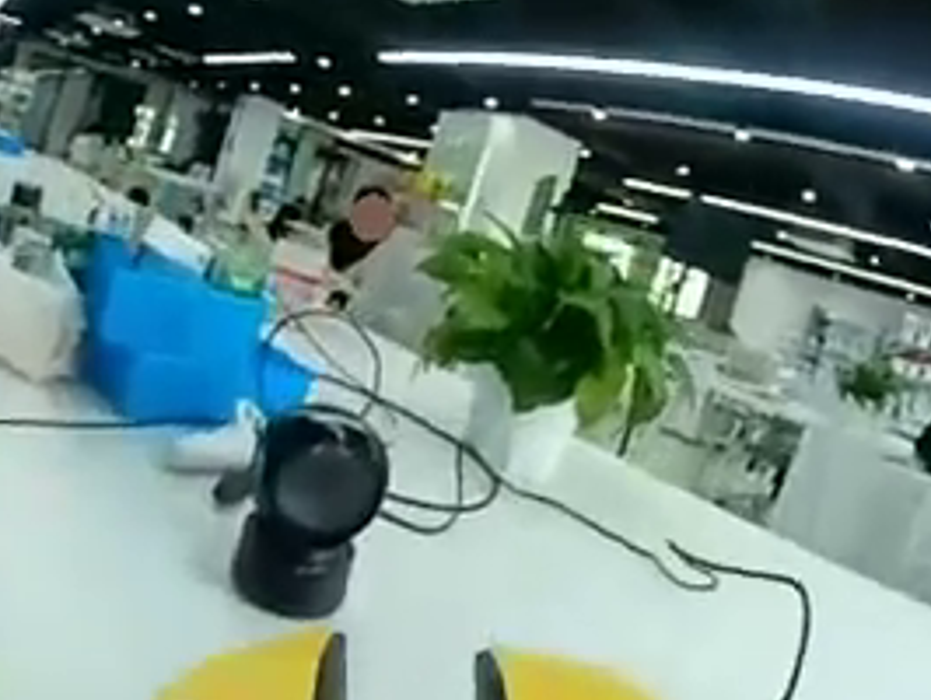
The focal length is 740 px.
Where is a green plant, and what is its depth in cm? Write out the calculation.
Position in the image: (547, 313)
Edges: (442, 322), (670, 322)
Size in the image = 670 - 442 = 228 px
Physical size ≈ 27.4 cm
Distance = focal length · physical size / size in the image = 740 · 27.4 / 228 = 88.9 cm
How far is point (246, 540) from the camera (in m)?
0.462
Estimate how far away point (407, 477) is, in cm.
79.2
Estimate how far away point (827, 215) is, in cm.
479.4
